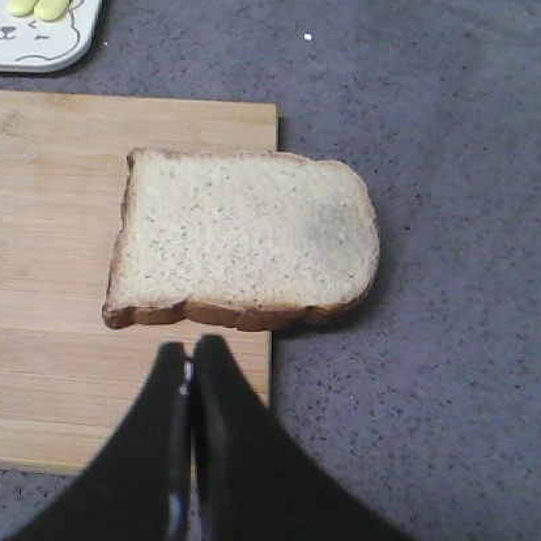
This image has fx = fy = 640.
Q: What's the minimum gripper opening that fits around the bread?
A) 5 inches B) 11 inches C) 21 inches
A: A
